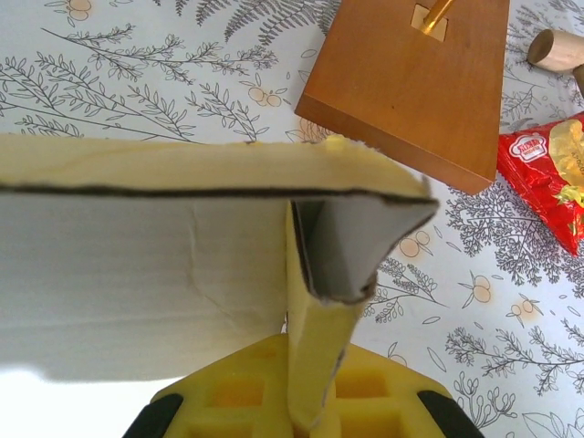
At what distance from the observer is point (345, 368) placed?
0.07 m

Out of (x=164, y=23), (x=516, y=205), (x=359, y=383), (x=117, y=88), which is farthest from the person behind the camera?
(x=516, y=205)

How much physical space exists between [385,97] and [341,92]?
1.06 inches

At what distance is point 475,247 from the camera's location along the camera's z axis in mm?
203

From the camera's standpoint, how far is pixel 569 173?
8.38 inches

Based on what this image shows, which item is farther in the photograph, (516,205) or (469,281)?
(516,205)

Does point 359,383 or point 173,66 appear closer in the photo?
point 359,383

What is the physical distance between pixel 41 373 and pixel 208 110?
136 millimetres

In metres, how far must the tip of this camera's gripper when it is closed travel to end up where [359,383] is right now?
0.03

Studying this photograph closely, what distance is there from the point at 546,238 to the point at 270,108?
0.616ft

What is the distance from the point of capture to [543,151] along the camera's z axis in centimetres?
21.6

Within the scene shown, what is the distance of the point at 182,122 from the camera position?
0.597ft

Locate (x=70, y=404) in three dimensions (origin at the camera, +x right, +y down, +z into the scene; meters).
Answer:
(-0.082, 0.068, 0.128)

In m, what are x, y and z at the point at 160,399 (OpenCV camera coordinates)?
(-0.024, 0.032, 0.062)

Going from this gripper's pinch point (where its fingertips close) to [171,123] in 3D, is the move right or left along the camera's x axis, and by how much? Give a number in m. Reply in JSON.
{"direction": "left", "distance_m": 0.064}

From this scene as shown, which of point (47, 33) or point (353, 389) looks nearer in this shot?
point (353, 389)

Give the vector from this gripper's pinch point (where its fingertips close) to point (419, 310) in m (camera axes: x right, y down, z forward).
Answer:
(0.062, 0.011, 0.086)

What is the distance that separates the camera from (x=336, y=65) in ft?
0.66

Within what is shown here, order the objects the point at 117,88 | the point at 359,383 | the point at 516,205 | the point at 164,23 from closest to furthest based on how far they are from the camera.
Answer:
the point at 359,383, the point at 117,88, the point at 164,23, the point at 516,205

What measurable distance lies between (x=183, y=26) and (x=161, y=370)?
18.3cm

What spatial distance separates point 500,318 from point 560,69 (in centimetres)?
21.1

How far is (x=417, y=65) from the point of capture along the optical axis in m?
0.22

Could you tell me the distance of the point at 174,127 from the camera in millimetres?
180

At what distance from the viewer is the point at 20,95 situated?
16.5 centimetres

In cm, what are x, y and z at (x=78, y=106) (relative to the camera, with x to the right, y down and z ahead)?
(-10.4, -5.4, 17.0)

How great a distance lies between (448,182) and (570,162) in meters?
0.08

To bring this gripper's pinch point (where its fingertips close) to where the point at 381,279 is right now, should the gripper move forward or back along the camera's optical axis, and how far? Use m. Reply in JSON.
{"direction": "forward", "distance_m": 0.087}
